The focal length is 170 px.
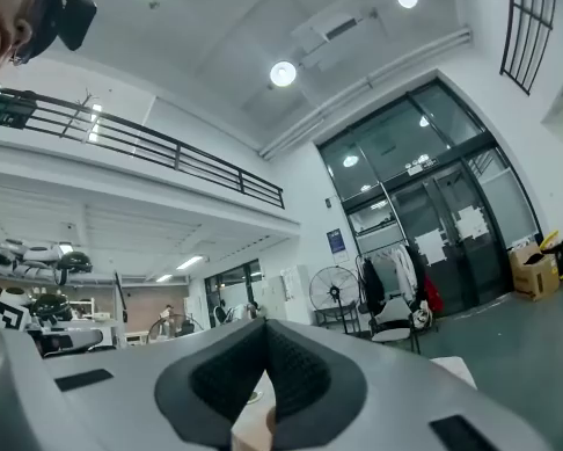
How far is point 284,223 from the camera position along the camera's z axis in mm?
3914

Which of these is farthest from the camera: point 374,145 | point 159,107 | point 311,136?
point 311,136

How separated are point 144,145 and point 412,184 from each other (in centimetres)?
509.2

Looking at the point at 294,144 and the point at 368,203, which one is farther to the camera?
the point at 294,144

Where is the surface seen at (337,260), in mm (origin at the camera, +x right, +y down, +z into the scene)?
(1217, 741, 3683)

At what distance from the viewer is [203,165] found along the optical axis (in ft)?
9.68

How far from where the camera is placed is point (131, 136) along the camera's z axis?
1928 millimetres

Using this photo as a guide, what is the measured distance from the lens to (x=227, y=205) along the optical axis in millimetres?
2690

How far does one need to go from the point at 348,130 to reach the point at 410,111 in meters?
1.73

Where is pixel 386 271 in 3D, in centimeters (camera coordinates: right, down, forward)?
(215.0, 92.1, 327.1)

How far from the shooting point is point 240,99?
14.208 ft

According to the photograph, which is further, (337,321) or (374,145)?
(374,145)

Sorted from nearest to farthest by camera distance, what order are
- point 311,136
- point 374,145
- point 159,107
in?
point 159,107 < point 374,145 < point 311,136

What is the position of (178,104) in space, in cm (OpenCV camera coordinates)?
(-222.6, -274.1, 311.6)

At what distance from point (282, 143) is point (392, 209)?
11.051 ft

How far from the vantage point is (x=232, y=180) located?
3.39 meters

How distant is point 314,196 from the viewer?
433.8cm

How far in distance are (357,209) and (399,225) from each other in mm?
999

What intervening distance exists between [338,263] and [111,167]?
4.10m

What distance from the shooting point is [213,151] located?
3518 mm

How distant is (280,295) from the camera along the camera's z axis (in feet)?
12.63

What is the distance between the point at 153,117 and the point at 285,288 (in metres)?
4.54

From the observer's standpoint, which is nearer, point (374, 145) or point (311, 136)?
point (374, 145)
